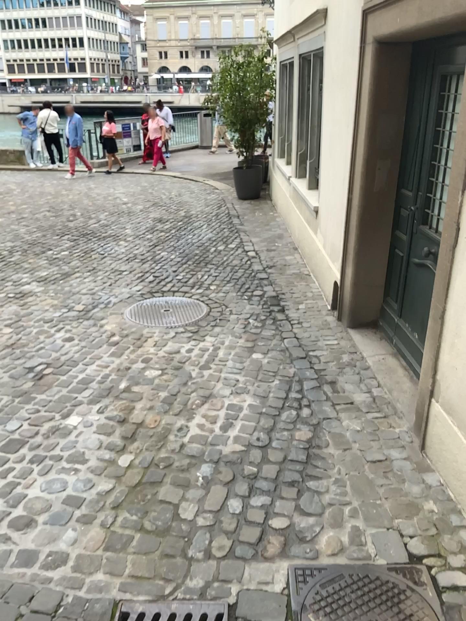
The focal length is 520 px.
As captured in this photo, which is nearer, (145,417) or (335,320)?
(145,417)

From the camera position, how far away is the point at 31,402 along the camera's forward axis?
2.97 metres

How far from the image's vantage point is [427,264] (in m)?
3.22

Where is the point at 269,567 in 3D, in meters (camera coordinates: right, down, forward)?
(0.14, 0.99, 1.95)

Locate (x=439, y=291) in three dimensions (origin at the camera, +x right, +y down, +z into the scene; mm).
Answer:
(971, -59, 2445)

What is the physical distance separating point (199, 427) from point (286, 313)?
1715mm

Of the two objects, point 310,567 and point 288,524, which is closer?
point 310,567

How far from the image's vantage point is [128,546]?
2.04 meters

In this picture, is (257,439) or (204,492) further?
(257,439)

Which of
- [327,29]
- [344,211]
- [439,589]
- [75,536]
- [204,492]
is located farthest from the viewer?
[327,29]

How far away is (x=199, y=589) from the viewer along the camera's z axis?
73.6 inches

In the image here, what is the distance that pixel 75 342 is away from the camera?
376cm

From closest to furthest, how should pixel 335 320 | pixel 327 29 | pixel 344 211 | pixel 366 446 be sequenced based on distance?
pixel 366 446 → pixel 344 211 → pixel 335 320 → pixel 327 29

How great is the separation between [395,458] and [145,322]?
2245 millimetres

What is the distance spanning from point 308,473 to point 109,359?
1.65m

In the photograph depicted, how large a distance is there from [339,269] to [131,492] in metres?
2.33

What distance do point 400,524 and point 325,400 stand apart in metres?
1.01

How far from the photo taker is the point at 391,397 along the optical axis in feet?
10.2

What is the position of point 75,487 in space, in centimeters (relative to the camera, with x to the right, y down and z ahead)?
(-70, 82, 234)

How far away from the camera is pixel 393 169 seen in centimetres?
362

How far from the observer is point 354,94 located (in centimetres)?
351

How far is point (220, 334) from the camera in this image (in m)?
3.92

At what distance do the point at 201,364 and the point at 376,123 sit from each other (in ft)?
6.49
